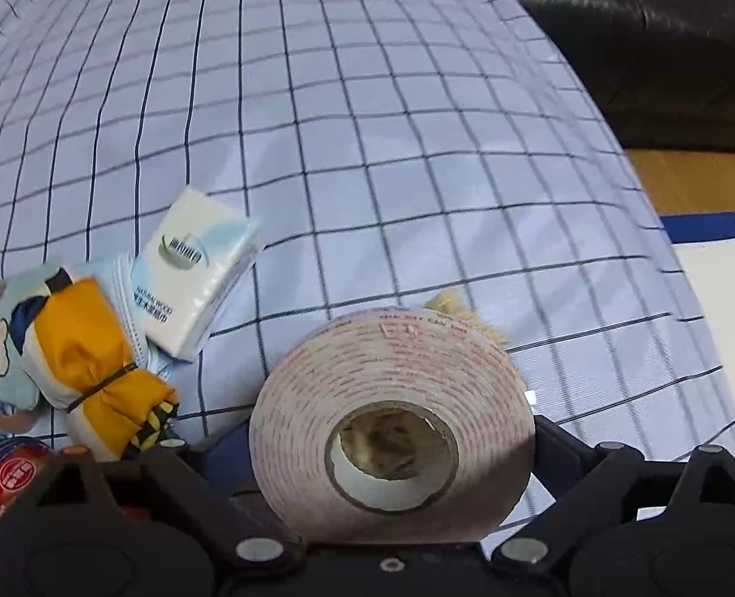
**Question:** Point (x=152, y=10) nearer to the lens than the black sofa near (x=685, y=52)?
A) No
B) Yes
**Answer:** B

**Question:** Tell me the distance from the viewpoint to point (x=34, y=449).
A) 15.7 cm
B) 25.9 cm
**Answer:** A

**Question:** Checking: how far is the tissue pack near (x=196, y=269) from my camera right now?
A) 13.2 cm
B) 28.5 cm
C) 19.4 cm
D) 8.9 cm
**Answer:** C

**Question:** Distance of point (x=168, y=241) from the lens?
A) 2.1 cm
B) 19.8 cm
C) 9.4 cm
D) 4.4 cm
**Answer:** B

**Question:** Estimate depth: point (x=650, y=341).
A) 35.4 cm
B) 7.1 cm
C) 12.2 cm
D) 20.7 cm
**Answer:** D

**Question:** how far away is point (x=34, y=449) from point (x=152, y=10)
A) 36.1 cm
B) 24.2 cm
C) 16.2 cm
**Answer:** A

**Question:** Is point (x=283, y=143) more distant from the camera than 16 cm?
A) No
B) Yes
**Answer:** B

